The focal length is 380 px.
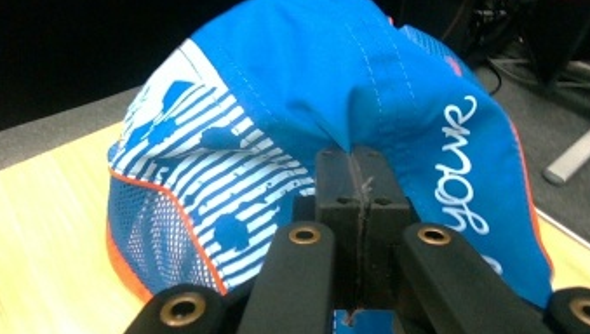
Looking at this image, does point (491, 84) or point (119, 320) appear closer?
point (119, 320)

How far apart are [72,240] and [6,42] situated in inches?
35.81

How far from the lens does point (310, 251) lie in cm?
7.0

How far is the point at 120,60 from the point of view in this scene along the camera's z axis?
1209mm

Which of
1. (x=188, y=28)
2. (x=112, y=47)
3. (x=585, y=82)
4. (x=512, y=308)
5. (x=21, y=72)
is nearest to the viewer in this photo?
(x=512, y=308)

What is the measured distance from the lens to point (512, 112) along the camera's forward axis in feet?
4.950

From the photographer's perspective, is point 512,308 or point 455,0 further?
point 455,0

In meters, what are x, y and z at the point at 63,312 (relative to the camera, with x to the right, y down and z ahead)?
(-0.196, 0.124, 0.328)

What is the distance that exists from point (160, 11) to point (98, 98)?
1.158 feet

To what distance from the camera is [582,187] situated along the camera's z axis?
1226 millimetres

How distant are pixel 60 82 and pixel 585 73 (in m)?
2.107

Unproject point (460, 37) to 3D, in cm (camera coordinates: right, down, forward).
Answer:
(61.3, -48.1, 136.5)

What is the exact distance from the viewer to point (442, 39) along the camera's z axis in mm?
1335

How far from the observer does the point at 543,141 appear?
4.552 feet

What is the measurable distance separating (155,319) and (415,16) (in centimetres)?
147.4

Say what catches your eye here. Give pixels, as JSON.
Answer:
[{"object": "blue cap", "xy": [350, 89]}]

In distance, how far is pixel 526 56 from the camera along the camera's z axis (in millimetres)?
1800

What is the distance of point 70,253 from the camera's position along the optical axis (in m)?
0.368
